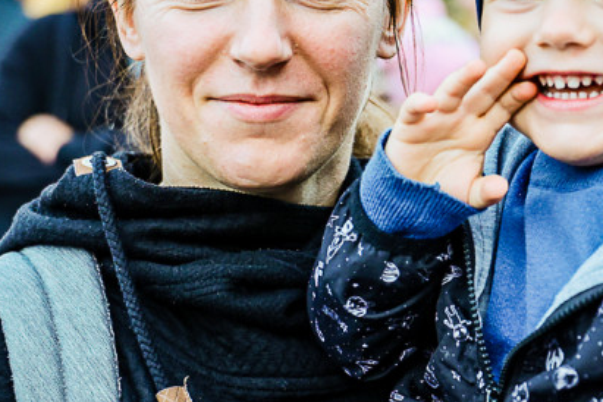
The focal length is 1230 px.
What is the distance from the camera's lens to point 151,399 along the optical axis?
5.13 feet

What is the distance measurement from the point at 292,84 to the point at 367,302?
12.4 inches

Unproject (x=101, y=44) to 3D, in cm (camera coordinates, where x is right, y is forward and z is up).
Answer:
(-48, 307, 38)

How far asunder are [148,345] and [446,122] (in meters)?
0.47

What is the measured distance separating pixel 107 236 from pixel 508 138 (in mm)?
597

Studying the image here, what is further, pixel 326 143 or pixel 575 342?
pixel 326 143

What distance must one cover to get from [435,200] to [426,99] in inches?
5.1

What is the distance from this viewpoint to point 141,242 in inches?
65.2

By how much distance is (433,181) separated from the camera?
1.56 meters

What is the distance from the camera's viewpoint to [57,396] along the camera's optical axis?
1.50 m

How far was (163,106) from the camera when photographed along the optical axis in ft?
5.64

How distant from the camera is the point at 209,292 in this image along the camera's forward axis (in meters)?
1.62

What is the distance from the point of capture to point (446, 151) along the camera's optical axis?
61.7 inches

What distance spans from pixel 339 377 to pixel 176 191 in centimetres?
33

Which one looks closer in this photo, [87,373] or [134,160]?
[87,373]

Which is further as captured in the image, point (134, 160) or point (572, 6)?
point (134, 160)

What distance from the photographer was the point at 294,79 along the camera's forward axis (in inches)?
65.2

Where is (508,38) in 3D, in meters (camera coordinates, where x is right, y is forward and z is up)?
(0.27, 1.57, 0.21)

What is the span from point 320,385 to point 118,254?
315mm

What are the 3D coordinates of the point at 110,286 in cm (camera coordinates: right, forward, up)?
(-25, 164, -11)

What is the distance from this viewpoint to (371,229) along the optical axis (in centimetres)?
157
